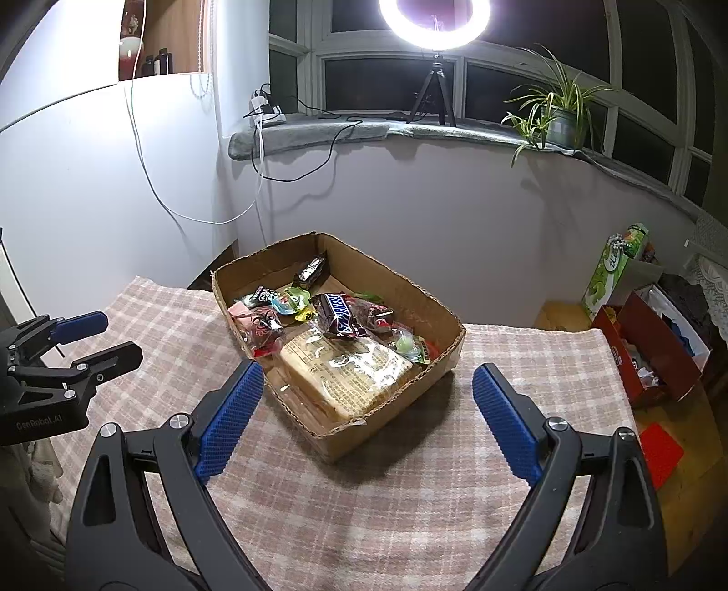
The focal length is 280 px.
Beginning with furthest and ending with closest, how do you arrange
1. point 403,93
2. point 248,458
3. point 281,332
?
point 403,93 → point 281,332 → point 248,458

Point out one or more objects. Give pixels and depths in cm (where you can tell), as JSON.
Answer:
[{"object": "red box", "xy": [655, 350]}, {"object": "plant", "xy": [560, 114], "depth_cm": 42.7}, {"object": "tripod", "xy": [435, 55]}]

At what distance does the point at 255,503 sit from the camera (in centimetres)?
16.4

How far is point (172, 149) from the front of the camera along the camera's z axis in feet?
1.533

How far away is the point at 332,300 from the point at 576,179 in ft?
2.200

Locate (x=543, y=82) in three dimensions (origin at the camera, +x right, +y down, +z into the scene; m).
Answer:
(0.867, -1.001, 0.882)

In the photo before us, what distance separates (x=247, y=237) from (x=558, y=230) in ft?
2.937

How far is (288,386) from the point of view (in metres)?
0.255

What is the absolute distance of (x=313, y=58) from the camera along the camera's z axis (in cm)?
100.9

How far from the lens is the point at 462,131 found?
530 mm

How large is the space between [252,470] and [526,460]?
220mm

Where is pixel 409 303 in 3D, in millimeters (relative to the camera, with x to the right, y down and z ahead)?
(48, 18, 301)

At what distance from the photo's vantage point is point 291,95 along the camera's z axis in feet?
3.490

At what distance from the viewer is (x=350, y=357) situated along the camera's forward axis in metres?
0.241

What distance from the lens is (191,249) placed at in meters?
0.608

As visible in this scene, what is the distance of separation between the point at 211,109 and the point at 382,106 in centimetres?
90.6

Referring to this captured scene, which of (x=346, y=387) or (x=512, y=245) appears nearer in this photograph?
(x=346, y=387)

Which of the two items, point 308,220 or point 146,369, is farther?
point 308,220
